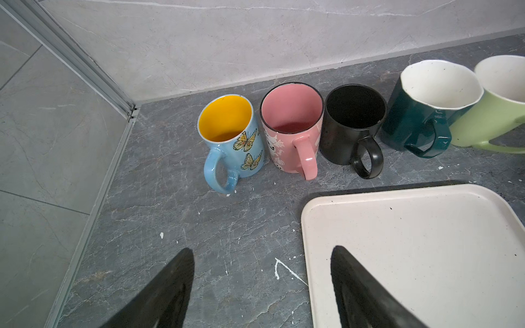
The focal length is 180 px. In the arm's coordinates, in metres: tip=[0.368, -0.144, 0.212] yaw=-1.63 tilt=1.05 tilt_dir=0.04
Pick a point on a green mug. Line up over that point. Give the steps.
Green mug: pixel (476, 124)
Where the gripper would land: (284, 276)
Error right in the picture ≈ 0.279 m
Error up in the picture ≈ 0.160 m
Picture right, in the arm's axes = (cos(yaw), sin(yaw)) = (cos(-1.63), sin(-1.63)) = (-0.059, -0.998)
Picture up, in the arm's axes = (-sin(yaw), cos(yaw)) = (0.998, -0.059)
Move = error right × picture right + error up × picture up = 0.279 × (-0.059, -0.998) + 0.160 × (0.998, -0.059) = (0.143, -0.288) m
New position = tip + move = (0.368, -0.144) + (0.143, -0.288) = (0.511, -0.432) m
Distance to move = √(0.143² + (-0.288)²) = 0.322 m
Lined up already (within 0.02 m)? 0.322 ≥ 0.02, so no
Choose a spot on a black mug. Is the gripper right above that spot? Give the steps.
Black mug: pixel (356, 105)
Where the gripper would land: (284, 276)
Error right in the picture ≈ 0.133 m
Error up in the picture ≈ 0.211 m
Picture right, in the arm's axes = (cos(yaw), sin(yaw)) = (cos(-1.63), sin(-1.63)) = (-0.059, -0.998)
Picture up, in the arm's axes = (-sin(yaw), cos(yaw)) = (0.998, -0.059)
Move = error right × picture right + error up × picture up = 0.133 × (-0.059, -0.998) + 0.211 × (0.998, -0.059) = (0.203, -0.145) m
New position = tip + move = (0.368, -0.144) + (0.203, -0.145) = (0.571, -0.289) m
Distance to move = √(0.203² + (-0.145)²) = 0.249 m
Lined up (within 0.02 m)? 0.249 ≥ 0.02, so no
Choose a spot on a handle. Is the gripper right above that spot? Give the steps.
Handle: pixel (367, 141)
Where the gripper would land: (284, 276)
Error right in the picture ≈ 0.126 m
Error up in the picture ≈ 0.139 m
Picture right, in the arm's axes = (cos(yaw), sin(yaw)) = (cos(-1.63), sin(-1.63)) = (-0.059, -0.998)
Picture up, in the arm's axes = (-sin(yaw), cos(yaw)) = (0.998, -0.059)
Move = error right × picture right + error up × picture up = 0.126 × (-0.059, -0.998) + 0.139 × (0.998, -0.059) = (0.131, -0.134) m
New position = tip + move = (0.368, -0.144) + (0.131, -0.134) = (0.499, -0.278) m
Distance to move = √(0.131² + (-0.134)²) = 0.187 m
Lined up (within 0.02 m)? 0.187 ≥ 0.02, so no
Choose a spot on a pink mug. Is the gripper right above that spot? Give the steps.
Pink mug: pixel (292, 110)
Where the gripper would land: (284, 276)
Error right in the picture ≈ 0.034 m
Error up in the picture ≈ 0.208 m
Picture right, in the arm's axes = (cos(yaw), sin(yaw)) = (cos(-1.63), sin(-1.63)) = (-0.059, -0.998)
Picture up, in the arm's axes = (-sin(yaw), cos(yaw)) = (0.998, -0.059)
Move = error right × picture right + error up × picture up = 0.034 × (-0.059, -0.998) + 0.208 × (0.998, -0.059) = (0.206, -0.046) m
New position = tip + move = (0.368, -0.144) + (0.206, -0.046) = (0.574, -0.190) m
Distance to move = √(0.206² + (-0.046)²) = 0.211 m
Lined up (within 0.02 m)? 0.211 ≥ 0.02, so no
